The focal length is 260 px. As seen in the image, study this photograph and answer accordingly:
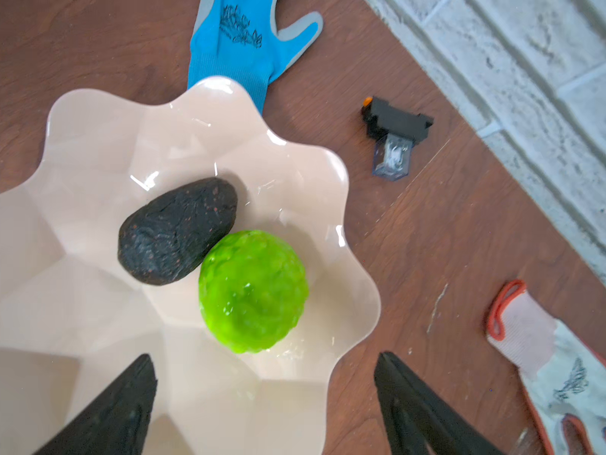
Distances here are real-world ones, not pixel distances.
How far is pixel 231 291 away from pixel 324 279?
0.268 ft

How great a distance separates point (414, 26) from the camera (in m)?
0.307

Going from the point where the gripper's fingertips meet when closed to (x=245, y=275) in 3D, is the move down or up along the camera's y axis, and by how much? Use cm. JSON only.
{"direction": "up", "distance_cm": 2.2}

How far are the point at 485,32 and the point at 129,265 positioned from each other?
37.4 centimetres

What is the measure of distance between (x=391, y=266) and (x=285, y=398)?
0.156m

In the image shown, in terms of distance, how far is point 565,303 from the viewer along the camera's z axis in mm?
339

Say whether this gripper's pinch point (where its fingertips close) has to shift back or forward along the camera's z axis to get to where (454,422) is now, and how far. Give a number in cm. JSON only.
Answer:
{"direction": "back", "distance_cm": 2.5}

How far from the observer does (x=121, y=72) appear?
211mm

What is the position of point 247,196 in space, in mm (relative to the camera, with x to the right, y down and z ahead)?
(-45, -23, 196)

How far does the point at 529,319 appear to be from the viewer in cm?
30.4

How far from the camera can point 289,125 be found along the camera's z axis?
10.14 inches

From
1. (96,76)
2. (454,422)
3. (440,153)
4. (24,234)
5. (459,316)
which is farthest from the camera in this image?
(440,153)

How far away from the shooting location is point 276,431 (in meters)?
0.166

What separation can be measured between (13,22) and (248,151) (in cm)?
24.2

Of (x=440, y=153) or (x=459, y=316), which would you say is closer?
(x=459, y=316)

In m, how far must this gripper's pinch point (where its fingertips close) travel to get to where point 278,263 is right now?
0.068

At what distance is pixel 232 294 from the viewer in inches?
5.73

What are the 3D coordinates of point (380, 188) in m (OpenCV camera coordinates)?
(0.078, -0.039, 0.282)

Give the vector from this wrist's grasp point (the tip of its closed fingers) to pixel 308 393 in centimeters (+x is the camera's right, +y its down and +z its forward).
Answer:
(1.8, 5.7, 8.5)

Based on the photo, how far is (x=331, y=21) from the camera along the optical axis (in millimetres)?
293

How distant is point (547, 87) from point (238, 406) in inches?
15.03

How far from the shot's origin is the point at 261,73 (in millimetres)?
240

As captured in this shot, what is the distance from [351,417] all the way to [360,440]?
0.019 metres

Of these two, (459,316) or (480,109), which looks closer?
(459,316)

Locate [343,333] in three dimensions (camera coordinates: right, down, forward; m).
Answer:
(0.026, 0.070, 0.187)

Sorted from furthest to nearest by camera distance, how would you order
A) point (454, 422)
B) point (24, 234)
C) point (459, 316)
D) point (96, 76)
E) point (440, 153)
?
point (440, 153) → point (459, 316) → point (96, 76) → point (24, 234) → point (454, 422)

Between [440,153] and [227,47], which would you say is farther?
[440,153]
